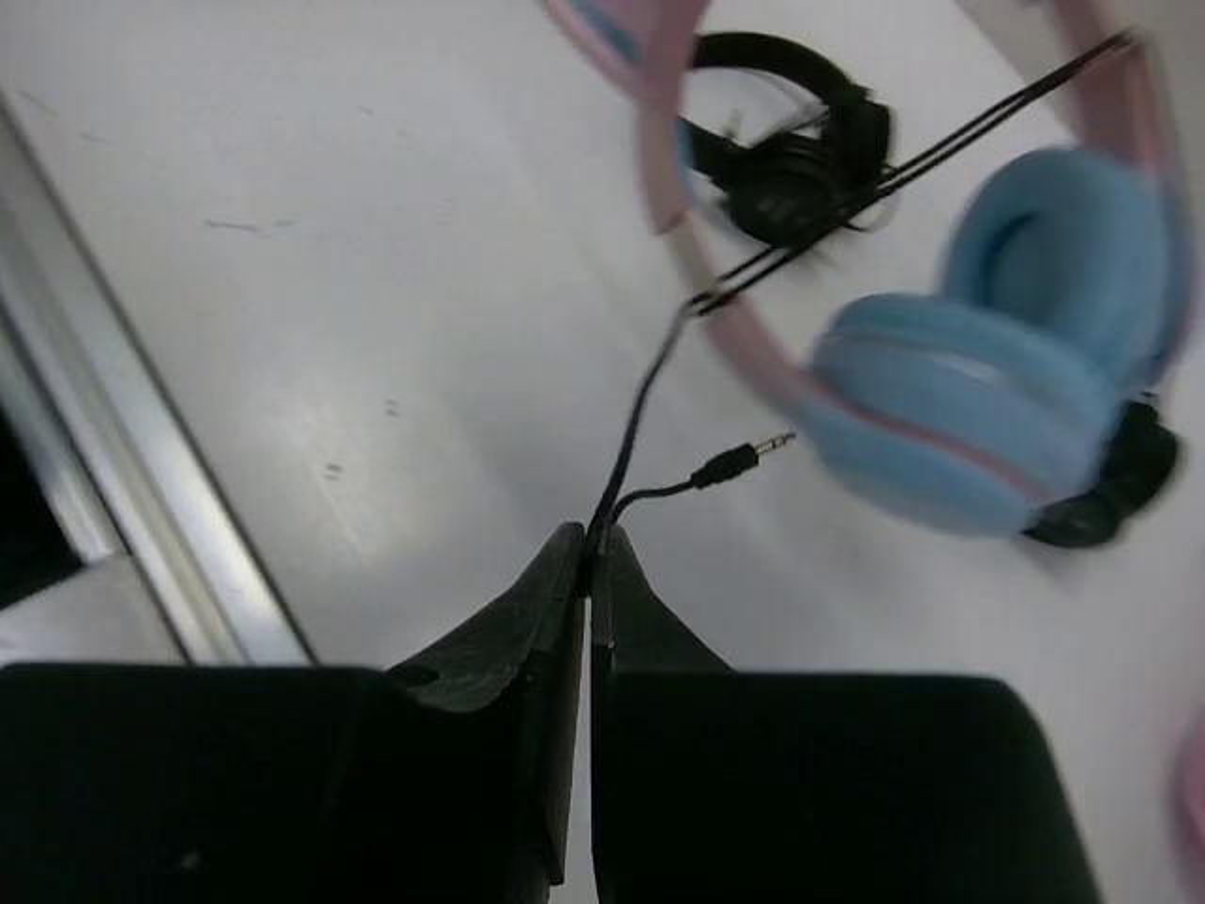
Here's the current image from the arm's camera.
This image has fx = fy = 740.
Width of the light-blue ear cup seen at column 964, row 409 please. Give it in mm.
116 mm
